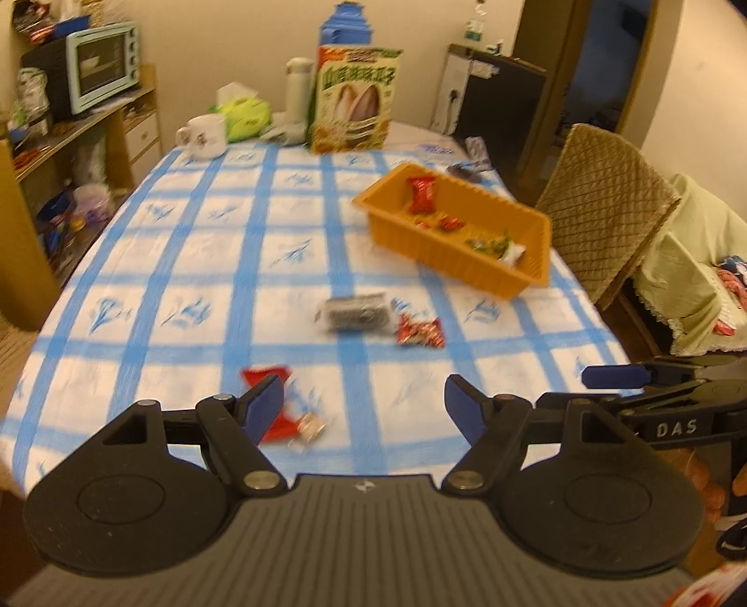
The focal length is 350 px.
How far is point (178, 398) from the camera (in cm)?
28.7
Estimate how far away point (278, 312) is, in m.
0.38
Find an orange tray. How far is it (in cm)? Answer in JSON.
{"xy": [489, 214], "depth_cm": 56.1}
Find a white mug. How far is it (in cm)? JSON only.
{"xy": [203, 136], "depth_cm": 61.0}
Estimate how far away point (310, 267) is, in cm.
44.5
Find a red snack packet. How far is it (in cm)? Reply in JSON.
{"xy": [424, 203], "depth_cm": 56.8}
